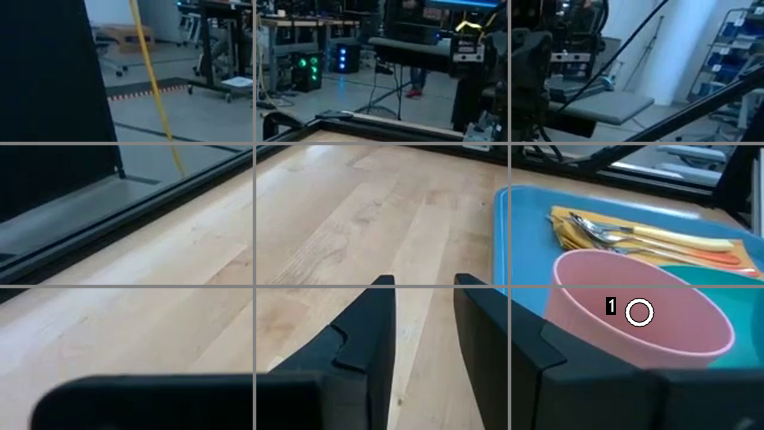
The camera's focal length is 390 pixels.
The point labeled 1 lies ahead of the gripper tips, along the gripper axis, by 9.5 centimeters.
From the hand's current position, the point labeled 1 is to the right.
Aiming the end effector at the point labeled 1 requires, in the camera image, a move down.
